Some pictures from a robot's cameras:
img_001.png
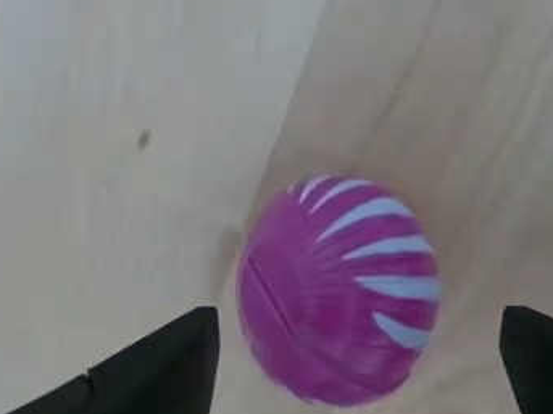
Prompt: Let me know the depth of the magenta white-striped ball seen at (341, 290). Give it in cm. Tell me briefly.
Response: It's 11 centimetres away.

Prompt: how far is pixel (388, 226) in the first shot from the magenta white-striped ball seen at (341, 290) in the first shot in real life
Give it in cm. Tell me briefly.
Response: Straight line: 2 centimetres.

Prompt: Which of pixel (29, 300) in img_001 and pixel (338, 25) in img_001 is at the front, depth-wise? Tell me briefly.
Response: Pixel (338, 25) in img_001 is nearer.

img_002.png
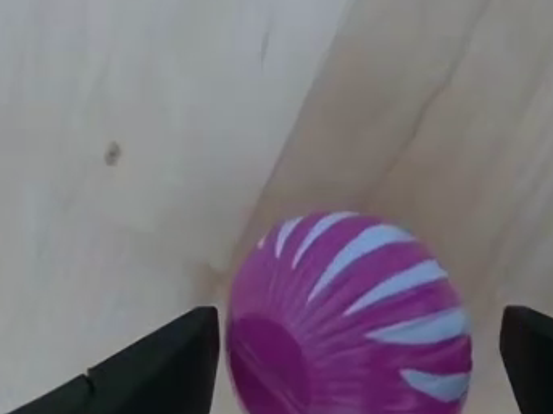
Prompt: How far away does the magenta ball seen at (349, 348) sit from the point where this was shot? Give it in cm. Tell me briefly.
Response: Roughly 9 centimetres.

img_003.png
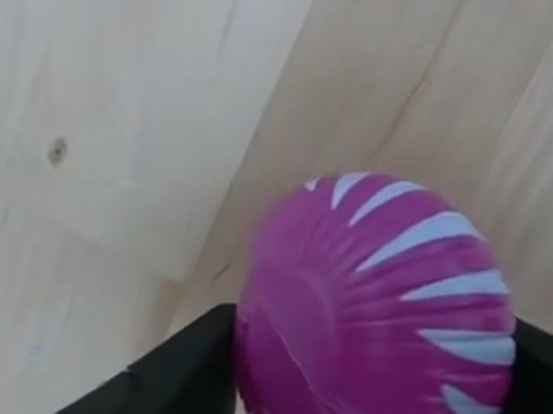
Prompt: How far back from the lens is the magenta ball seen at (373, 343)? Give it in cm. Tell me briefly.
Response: Roughly 8 centimetres from the viewpoint.

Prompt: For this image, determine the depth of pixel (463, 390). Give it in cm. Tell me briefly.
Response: Its depth is about 7 centimetres.

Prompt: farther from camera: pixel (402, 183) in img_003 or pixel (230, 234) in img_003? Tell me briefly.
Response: Pixel (230, 234) in img_003, it's more distant.

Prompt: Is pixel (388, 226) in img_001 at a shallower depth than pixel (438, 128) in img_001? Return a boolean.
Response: true

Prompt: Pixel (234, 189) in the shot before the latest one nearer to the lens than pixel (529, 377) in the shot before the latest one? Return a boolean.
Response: false

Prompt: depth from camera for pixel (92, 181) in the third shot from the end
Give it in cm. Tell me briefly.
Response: It's about 17 centimetres away.

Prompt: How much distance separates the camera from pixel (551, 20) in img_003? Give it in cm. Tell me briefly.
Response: 10 centimetres.

